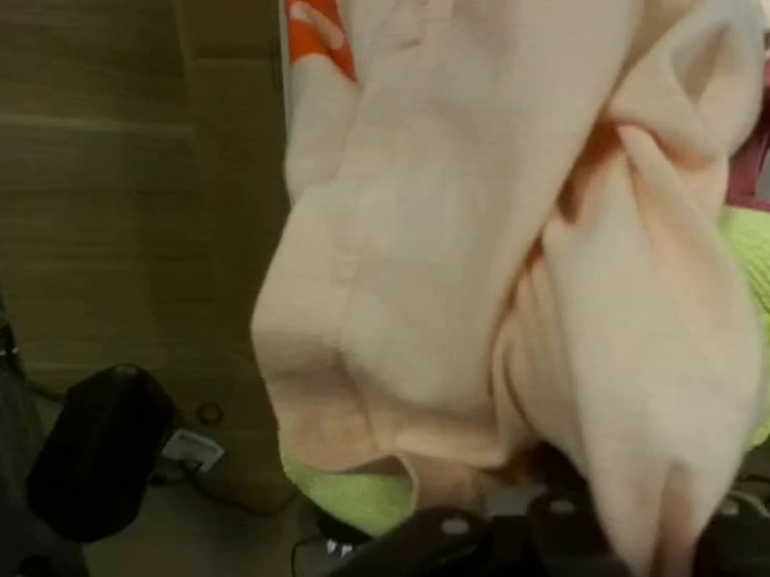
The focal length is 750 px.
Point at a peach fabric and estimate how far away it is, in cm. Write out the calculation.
Location: (441, 236)
Endpoints: (254, 313), (756, 313)
Size in the image = 756 - 254 = 502 px
Physical size ≈ 8.9 cm
Distance = focal length * physical size / size in the image = 750 * 8.9 / 502 = 13.3 cm
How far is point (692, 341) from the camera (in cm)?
12.0
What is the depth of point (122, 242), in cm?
75.8
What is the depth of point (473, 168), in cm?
12.8
